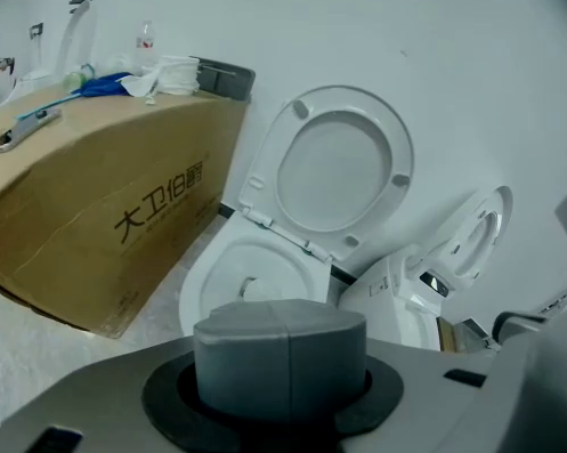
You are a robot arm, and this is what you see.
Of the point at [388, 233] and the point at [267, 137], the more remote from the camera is the point at [388, 233].
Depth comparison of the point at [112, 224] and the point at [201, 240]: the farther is the point at [201, 240].
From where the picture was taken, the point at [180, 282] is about 65.1 centimeters away.
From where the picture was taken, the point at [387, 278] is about 67.5 centimeters away.
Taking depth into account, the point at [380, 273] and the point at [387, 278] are 6.1 centimeters apart.
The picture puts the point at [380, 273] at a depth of 73.5 centimeters.
